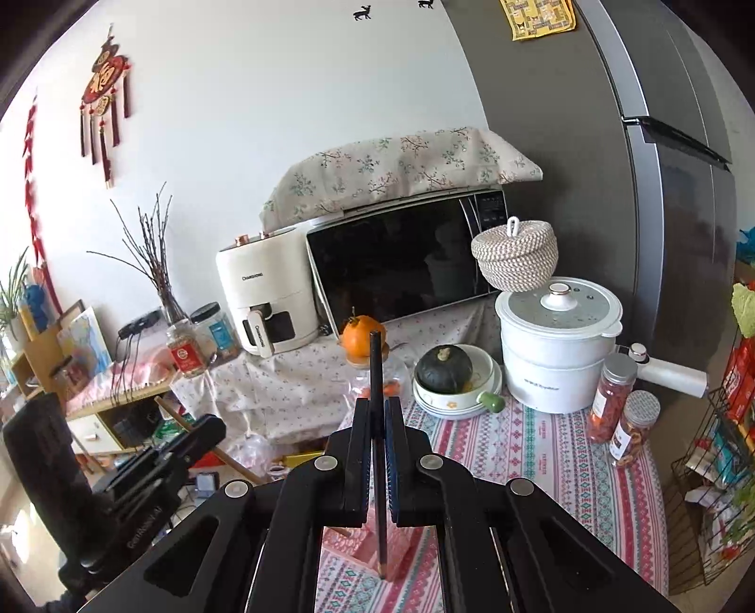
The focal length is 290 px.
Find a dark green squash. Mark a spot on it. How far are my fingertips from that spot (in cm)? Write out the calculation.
Where the fingertips would meet: at (381, 412), depth ≈ 12.9 cm
Dark green squash: at (444, 369), depth ≈ 49.4 cm
Ahead = object depth − fingertip depth = 49.4 − 12.9 = 36.5 cm
Right of the fingertips ≈ 11.1 cm
Down from the fingertips ≈ 2.9 cm
Straight-line distance = √(ahead² + right² + down²) = √(36.5² + 11.1² + 2.9²) = 38.3 cm
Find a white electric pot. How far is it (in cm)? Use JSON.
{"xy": [559, 328], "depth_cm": 36.6}
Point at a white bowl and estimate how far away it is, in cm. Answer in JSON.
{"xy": [483, 373], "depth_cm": 50.0}
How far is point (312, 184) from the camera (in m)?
0.485
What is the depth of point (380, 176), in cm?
50.1
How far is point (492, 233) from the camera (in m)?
0.517
